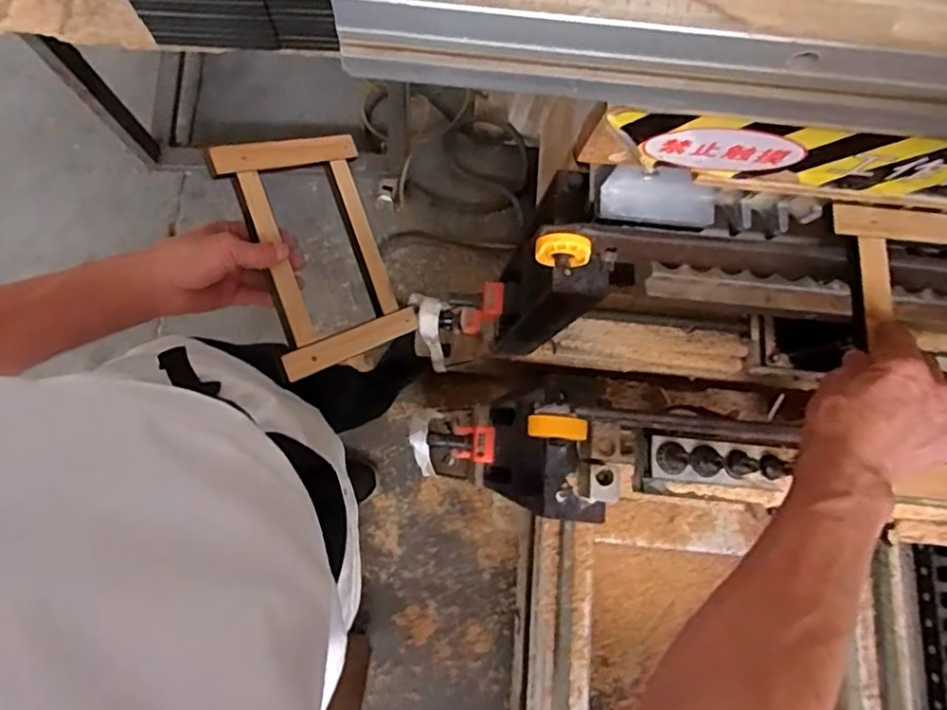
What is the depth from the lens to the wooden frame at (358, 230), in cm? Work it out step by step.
Edge pixels: (275, 140), (355, 361)
True span across the line of sight ≈ 25.0 cm
Apparent span = sqrt((355 - 275)^2 + (361 - 140)^2) = 235 px
Focal length ≈ 620 px
Distance = focal length * true span / apparent span = 620 * 25.0 / 235 = 66.0 cm
